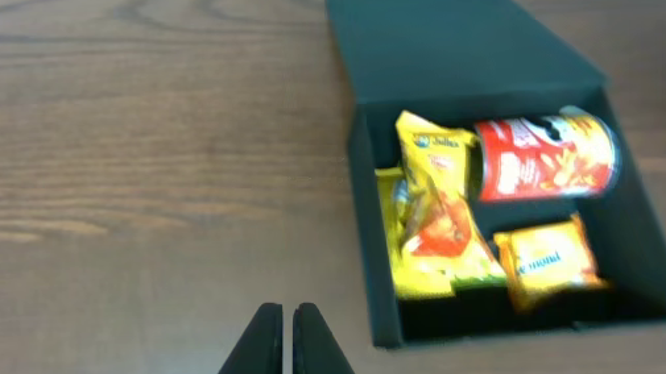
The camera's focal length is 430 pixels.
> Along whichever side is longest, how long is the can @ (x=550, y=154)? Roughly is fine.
4 inches
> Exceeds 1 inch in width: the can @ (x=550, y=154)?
Yes
